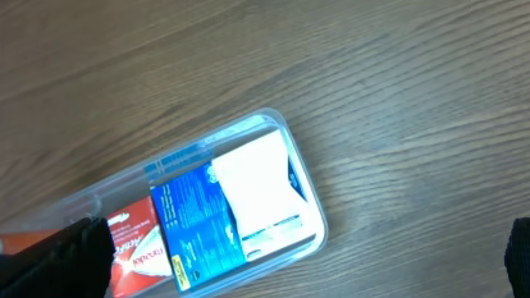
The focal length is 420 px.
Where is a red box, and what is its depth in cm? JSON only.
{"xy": [141, 270], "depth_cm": 43.4}
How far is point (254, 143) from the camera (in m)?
0.43
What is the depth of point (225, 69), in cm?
50.6
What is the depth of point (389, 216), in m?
0.43
